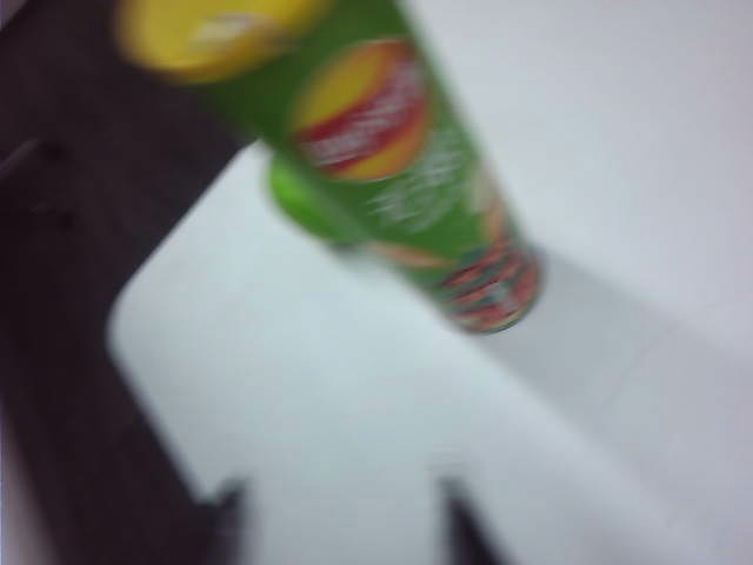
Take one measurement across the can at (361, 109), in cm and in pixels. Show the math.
Actual size ≈ 5.3 cm
Edge pixels: (305, 180), (418, 40)
Size in pixels = √((418 − 305)² + (180 − 40)²) = 180 px
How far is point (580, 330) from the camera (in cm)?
27.2
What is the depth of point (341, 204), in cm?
18.0
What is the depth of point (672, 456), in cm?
23.4
